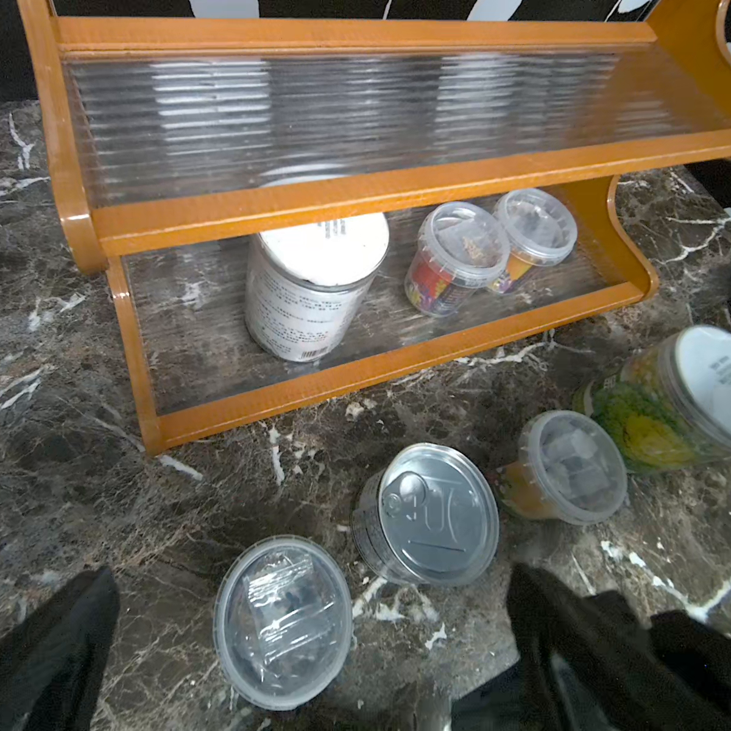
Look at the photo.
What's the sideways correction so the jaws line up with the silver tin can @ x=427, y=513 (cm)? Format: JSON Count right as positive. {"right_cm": 6.7}
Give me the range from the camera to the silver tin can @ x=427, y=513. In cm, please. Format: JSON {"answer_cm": 24.2}
